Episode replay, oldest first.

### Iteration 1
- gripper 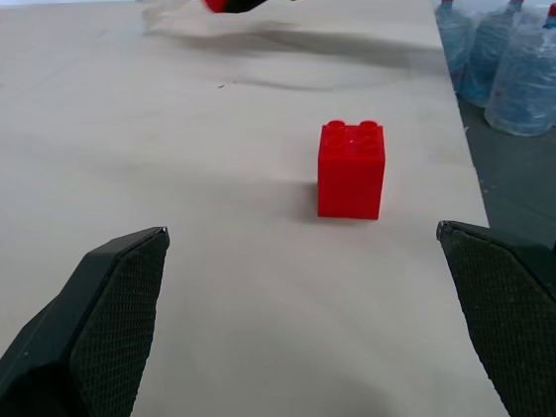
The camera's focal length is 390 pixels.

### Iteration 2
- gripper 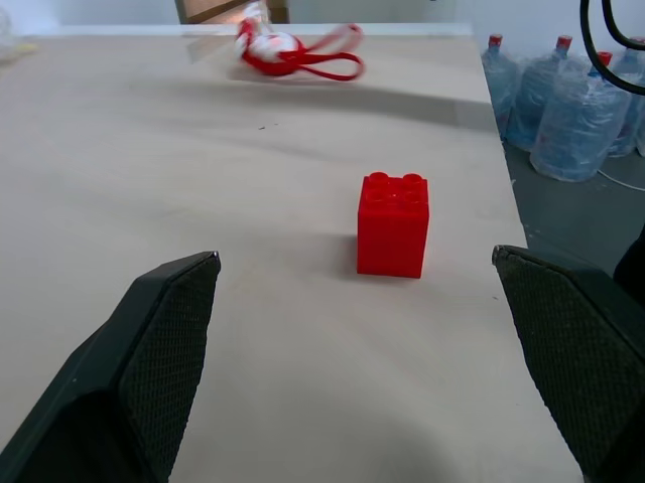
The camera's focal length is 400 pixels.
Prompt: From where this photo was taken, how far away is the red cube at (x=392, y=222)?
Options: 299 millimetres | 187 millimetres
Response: 187 millimetres

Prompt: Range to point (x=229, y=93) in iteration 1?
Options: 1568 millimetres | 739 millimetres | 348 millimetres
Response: 348 millimetres

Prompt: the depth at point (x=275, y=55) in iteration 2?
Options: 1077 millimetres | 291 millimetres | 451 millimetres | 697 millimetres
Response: 451 millimetres

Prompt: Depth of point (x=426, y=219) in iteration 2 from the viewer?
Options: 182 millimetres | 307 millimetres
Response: 182 millimetres

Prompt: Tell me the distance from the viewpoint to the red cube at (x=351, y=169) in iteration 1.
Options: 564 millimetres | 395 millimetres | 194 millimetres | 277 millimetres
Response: 194 millimetres

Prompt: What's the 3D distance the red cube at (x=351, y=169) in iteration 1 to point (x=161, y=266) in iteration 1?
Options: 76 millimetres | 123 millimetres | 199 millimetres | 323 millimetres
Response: 123 millimetres

